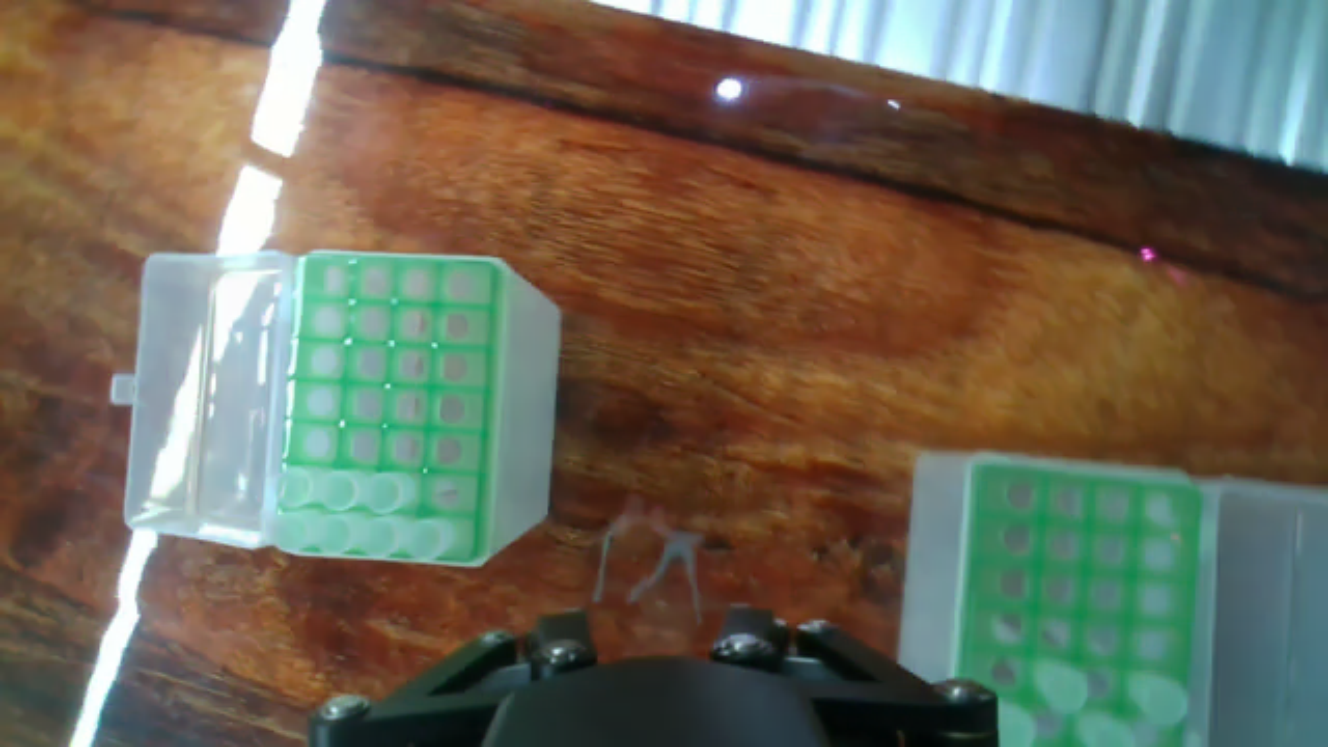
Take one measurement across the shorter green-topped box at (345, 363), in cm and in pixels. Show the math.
Actual span ~ 12.1 cm
Opposite edges: (334, 555), (352, 254)
Span in pixels = sqrt((352 - 334)**2 + (555 - 254)**2) = 302 px
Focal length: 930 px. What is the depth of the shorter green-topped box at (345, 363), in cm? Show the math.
Depth = focal length * actual span / span in pixels = 930 * 12.1 / 302 = 37.3 cm
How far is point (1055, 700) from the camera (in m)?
0.360
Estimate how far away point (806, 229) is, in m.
0.509
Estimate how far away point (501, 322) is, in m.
0.383
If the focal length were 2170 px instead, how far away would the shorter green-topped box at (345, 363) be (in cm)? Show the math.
Depth = focal length * actual span / span in pixels = 2170 * 12.1 / 302 = 86.9 cm
